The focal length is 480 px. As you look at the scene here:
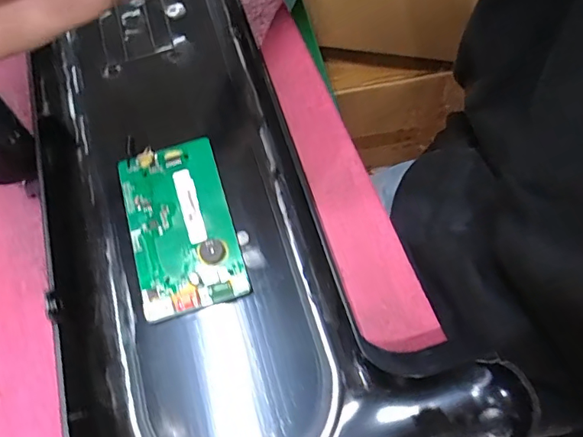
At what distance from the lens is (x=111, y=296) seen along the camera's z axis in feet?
0.911

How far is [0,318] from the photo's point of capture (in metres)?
0.281

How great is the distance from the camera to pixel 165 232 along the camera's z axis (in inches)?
11.38

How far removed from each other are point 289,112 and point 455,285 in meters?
0.218

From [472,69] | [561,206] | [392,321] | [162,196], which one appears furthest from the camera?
[472,69]

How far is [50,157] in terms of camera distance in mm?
311

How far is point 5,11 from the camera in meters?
0.224

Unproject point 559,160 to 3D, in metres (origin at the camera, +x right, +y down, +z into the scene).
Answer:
(0.186, -0.041, 0.335)

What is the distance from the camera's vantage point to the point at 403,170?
542 millimetres

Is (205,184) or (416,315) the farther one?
(205,184)

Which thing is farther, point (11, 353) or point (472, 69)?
point (472, 69)

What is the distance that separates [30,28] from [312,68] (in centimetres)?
18.3

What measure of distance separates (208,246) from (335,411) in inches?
4.48

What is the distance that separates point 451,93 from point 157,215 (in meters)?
0.560

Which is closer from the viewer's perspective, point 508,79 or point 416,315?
point 416,315

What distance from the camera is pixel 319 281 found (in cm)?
27.8

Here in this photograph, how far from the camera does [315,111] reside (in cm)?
32.9

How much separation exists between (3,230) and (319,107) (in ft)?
0.716

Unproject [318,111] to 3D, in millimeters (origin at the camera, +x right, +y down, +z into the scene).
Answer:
(18, -73, 329)

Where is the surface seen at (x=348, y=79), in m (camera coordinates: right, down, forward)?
(0.081, -0.196, 0.680)

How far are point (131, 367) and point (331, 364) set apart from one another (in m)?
0.110

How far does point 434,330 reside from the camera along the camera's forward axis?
267 millimetres

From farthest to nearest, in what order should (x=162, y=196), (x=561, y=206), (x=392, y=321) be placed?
1. (x=561, y=206)
2. (x=162, y=196)
3. (x=392, y=321)
